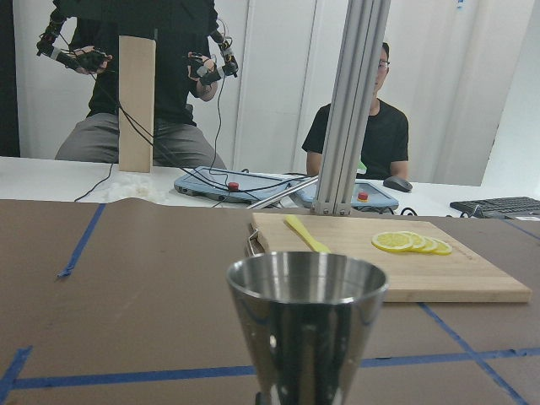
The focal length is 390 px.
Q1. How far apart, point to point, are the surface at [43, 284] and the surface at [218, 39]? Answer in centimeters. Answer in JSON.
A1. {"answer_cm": 99.7}

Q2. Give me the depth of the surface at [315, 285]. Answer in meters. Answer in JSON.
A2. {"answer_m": 0.163}

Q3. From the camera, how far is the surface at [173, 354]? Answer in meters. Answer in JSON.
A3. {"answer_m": 0.332}

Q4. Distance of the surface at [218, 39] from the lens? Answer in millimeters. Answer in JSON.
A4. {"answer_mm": 1206}

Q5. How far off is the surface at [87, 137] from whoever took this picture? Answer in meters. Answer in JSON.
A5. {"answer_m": 1.370}

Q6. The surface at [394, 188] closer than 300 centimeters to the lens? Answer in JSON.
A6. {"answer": true}

